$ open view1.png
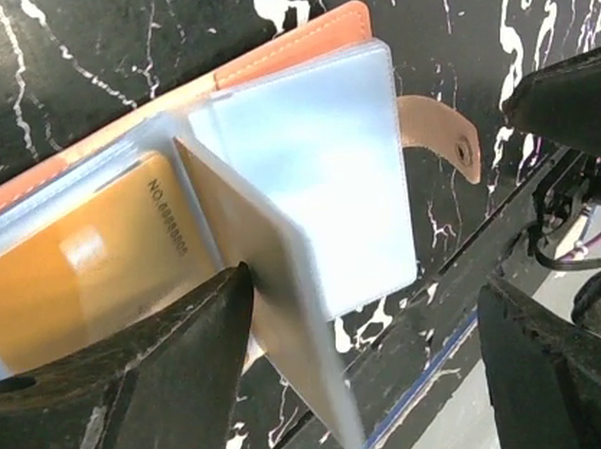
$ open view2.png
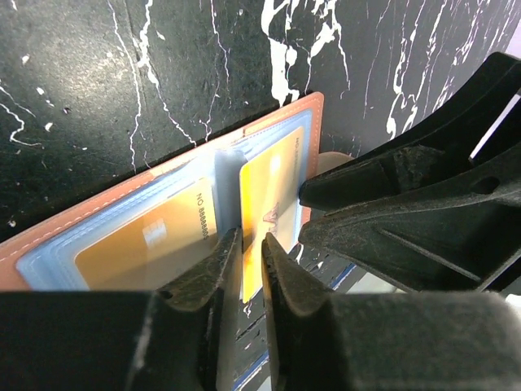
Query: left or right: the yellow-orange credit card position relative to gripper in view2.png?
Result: left
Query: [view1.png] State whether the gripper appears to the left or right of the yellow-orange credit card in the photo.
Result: right
